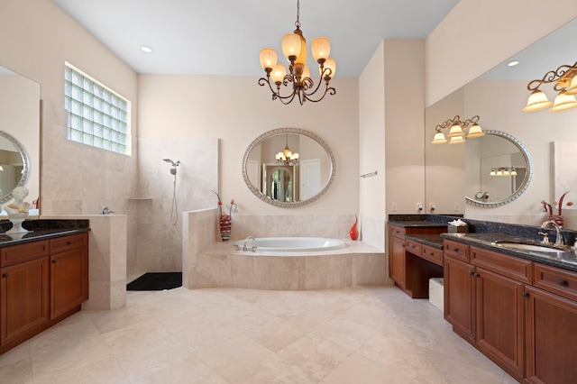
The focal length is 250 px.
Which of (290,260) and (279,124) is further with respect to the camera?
(279,124)

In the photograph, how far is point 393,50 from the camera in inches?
134

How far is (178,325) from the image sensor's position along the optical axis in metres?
2.34

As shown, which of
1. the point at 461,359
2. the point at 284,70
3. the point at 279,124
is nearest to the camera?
the point at 461,359

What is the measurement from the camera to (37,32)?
8.48ft

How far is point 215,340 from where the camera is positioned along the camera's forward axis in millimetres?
2098

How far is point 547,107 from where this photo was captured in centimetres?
185

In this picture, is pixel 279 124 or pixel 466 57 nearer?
pixel 466 57

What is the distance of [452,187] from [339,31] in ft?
7.83

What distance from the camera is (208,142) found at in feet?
14.0

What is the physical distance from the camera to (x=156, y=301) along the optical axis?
9.53 ft

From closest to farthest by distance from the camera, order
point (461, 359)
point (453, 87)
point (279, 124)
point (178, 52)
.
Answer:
point (461, 359) → point (453, 87) → point (178, 52) → point (279, 124)

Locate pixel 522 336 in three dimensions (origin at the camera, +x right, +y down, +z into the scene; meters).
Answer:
(1.38, 0.85, 1.50)

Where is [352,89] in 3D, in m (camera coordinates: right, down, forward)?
(1.12, -1.77, 4.41)

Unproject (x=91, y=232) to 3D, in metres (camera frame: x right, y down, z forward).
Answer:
(-2.08, 0.42, 2.68)

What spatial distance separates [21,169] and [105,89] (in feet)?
5.85

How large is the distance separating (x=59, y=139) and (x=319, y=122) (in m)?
3.52

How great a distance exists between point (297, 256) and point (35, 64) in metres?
3.48

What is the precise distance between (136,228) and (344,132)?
12.7ft

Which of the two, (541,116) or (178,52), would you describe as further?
(178,52)

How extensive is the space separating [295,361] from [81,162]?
3.33 m

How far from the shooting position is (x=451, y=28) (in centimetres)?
289

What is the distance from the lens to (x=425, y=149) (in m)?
3.39
